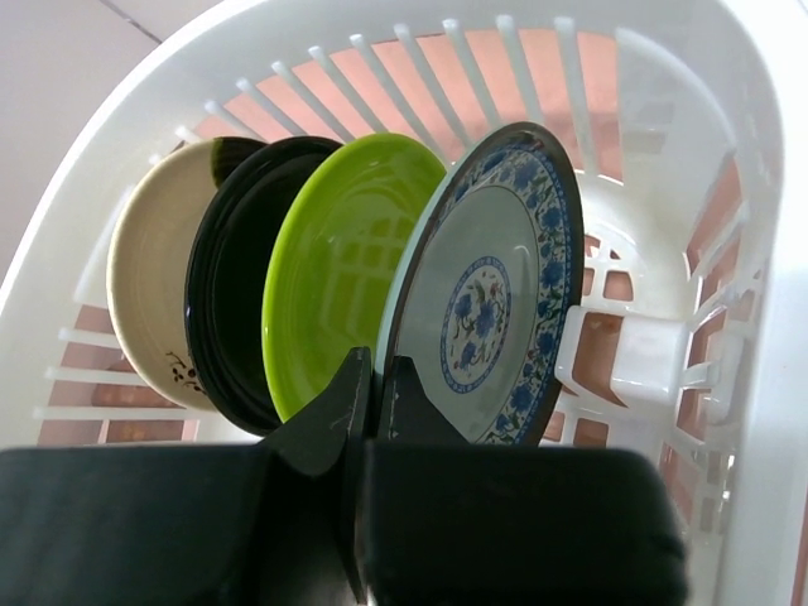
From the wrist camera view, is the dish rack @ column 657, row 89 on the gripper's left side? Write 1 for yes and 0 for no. 0
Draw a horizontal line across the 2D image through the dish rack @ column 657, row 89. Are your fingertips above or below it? below
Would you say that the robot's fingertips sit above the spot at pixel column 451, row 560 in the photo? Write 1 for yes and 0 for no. 1
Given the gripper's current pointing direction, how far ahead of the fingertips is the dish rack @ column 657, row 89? ~7.7 cm
